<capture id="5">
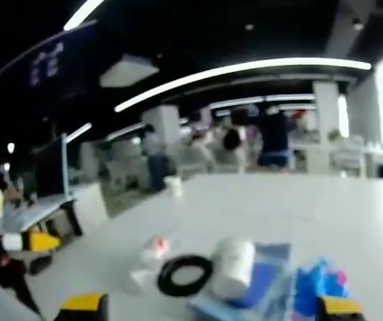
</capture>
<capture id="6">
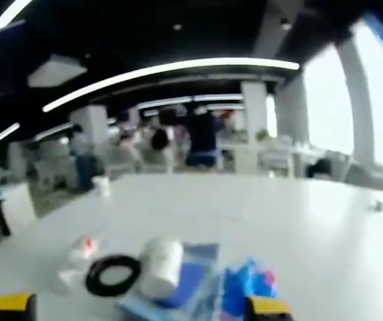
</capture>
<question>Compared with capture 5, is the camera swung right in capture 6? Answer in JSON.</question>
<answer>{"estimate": "yes"}</answer>
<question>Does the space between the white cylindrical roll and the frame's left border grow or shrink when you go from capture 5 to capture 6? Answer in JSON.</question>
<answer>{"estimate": "shrink"}</answer>
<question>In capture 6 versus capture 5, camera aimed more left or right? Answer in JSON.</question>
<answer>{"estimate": "right"}</answer>
